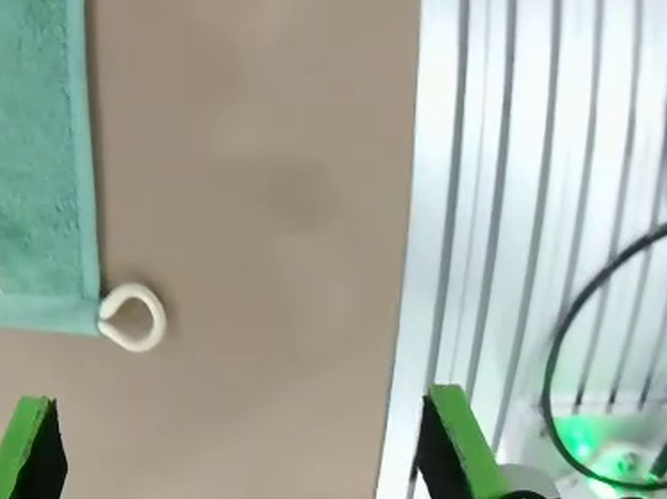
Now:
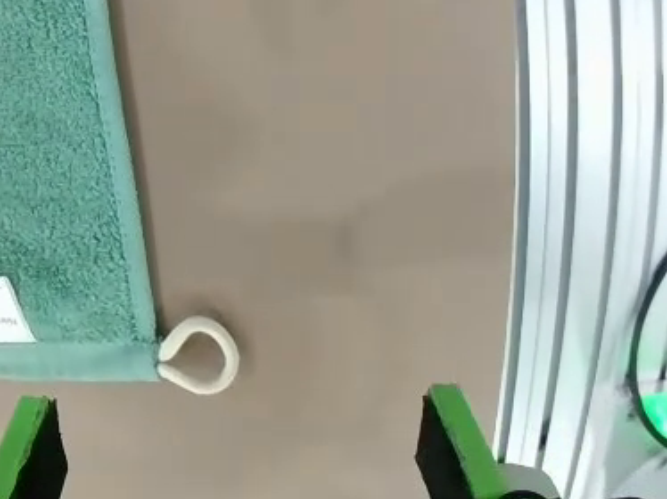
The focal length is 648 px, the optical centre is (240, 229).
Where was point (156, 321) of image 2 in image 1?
[100, 284]
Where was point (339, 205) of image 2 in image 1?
[257, 201]
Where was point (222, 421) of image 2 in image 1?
[148, 376]
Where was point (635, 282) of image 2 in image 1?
[555, 306]
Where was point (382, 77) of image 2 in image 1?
[301, 99]
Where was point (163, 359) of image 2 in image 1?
[102, 316]
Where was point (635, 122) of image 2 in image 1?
[565, 159]
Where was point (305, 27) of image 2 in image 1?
[241, 53]
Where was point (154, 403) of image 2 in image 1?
[92, 354]
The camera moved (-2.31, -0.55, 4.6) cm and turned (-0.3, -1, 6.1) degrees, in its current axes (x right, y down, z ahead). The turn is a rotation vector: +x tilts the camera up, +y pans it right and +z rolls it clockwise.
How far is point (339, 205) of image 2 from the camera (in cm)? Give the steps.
In image 1: (257, 201)
Lens distortion: small
With the camera's turn undone = (257, 201) rotated by (0.3, 1, -6.1) degrees = (265, 195)
Parallax in x = 265 - 339 = -74 px
Pixels from centre = 265 - 240 = 25 px
Depth = (focal length * move right - pixels from centre * move ahead) / parallax = (648 * (-2.31) - 25 * 4.6) / (-74) = (-1496.88 - 115) / (-74) = -1611.88 / (-74) = 21.8 cm
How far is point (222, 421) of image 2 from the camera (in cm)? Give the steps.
In image 1: (148, 376)
Lens distortion: small
With the camera's turn undone = (148, 376) rotated by (0.3, 1, -6.1) degrees = (175, 380)
Parallax in x = 175 - 222 = -47 px
Pixels from centre = 175 - 240 = -65 px
Depth = (focal length * move right - pixels from centre * move ahead) / parallax = (648 * (-2.31) - (-65) * 4.6) / (-47) = (-1496.88 - (-299)) / (-47) = -1197.88 / (-47) = 25.5 cm
